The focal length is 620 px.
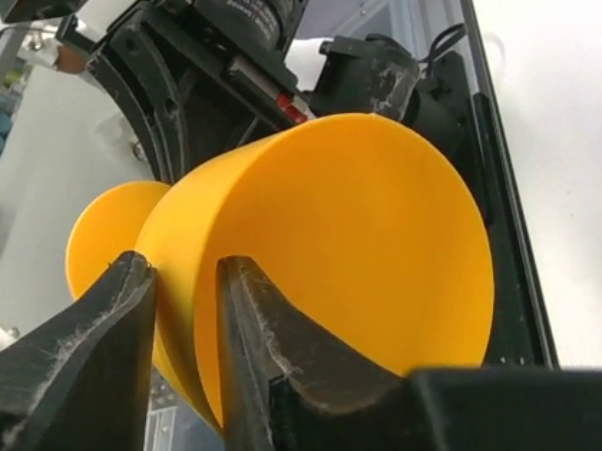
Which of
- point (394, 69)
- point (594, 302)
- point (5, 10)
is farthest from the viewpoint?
point (394, 69)

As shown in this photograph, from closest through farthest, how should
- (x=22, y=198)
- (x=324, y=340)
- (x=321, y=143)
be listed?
(x=324, y=340), (x=321, y=143), (x=22, y=198)

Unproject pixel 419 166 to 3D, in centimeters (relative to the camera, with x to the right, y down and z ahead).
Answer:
(2.9, -1.5, 16.0)

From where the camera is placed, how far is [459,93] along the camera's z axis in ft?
1.981

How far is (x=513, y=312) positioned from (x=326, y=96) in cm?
21.7

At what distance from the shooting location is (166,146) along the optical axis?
0.284m

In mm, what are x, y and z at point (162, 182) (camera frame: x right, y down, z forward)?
(-66, -20, 286)

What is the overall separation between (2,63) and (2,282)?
1.455 metres

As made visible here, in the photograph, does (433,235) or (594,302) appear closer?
(433,235)

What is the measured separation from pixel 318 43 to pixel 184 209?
413 mm

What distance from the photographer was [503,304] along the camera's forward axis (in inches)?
19.51

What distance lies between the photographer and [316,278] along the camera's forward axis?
0.573 feet

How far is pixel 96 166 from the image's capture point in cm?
258.2

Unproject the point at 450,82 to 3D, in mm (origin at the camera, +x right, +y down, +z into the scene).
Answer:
(142, -139, 619)

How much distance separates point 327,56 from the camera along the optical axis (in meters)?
0.519

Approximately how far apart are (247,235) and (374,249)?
36 millimetres

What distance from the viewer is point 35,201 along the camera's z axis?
2334 mm

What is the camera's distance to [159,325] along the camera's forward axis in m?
0.132

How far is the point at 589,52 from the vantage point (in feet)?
1.699

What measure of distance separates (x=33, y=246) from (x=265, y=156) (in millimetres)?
2342

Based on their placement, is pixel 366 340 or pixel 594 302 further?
pixel 594 302

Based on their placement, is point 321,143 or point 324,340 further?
point 321,143

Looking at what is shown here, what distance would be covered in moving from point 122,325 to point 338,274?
0.090m
